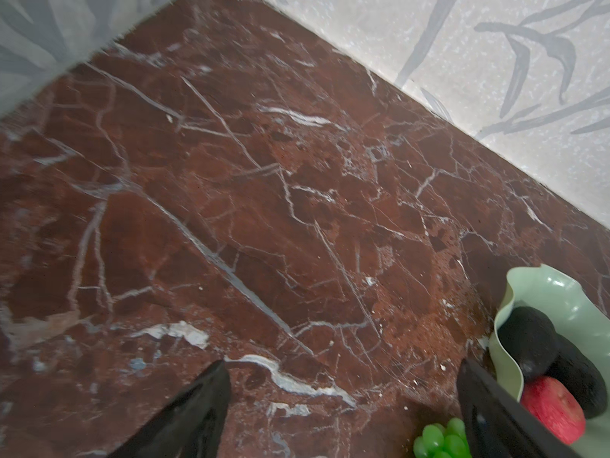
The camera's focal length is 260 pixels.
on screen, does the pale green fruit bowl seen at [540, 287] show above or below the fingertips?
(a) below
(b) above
(b) above
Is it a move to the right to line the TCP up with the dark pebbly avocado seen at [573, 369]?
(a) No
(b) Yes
(b) Yes
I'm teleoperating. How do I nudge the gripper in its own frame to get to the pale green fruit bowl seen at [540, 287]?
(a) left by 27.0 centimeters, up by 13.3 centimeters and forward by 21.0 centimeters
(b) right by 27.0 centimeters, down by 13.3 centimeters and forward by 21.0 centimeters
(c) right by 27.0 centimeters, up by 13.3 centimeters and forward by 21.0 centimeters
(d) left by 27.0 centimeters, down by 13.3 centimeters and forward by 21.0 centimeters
(b) right by 27.0 centimeters, down by 13.3 centimeters and forward by 21.0 centimeters
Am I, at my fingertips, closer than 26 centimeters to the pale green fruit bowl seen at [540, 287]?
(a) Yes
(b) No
(b) No
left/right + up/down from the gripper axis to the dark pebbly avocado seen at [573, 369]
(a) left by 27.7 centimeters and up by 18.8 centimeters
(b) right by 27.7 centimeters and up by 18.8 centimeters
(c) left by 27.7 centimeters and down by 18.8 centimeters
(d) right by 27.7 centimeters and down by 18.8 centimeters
(d) right by 27.7 centimeters and down by 18.8 centimeters
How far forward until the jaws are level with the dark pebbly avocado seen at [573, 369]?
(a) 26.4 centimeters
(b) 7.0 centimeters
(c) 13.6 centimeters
(c) 13.6 centimeters
